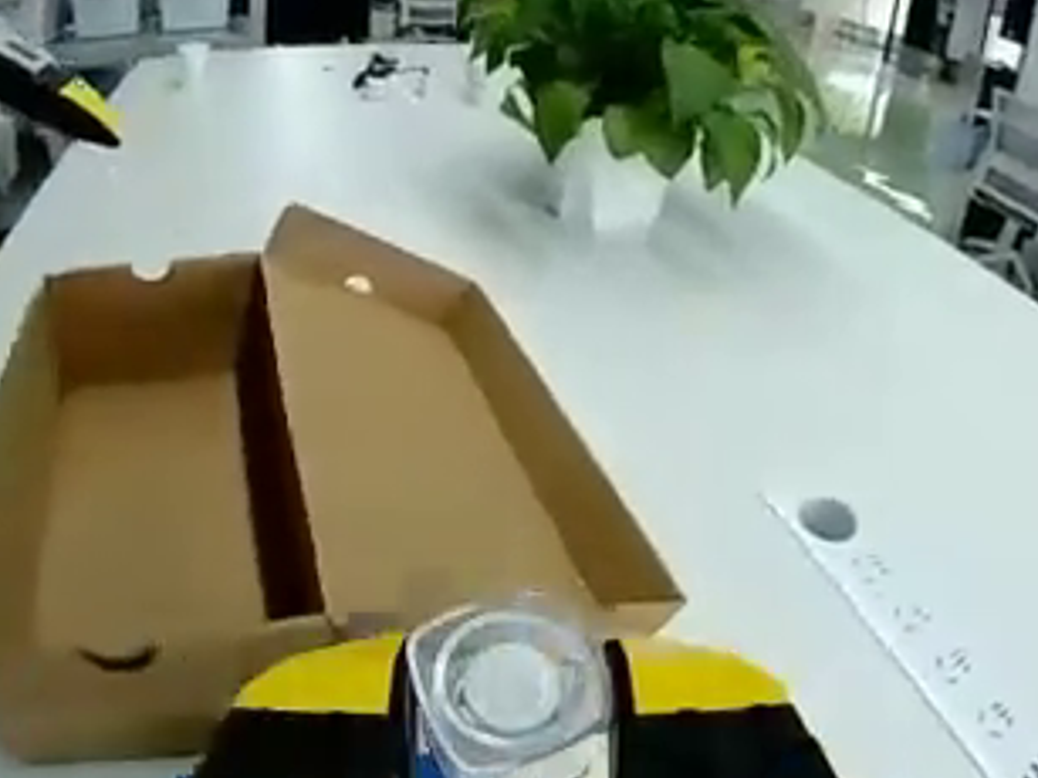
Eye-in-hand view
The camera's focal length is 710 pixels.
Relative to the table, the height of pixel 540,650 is 0.196 meters.
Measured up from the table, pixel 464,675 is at 0.194 meters.
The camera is 0.290 meters above the table.
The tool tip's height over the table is 0.179 meters.
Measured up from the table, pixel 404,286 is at 0.052 meters.
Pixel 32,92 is 0.217 meters above the table.
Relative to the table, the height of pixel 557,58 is 0.186 meters.
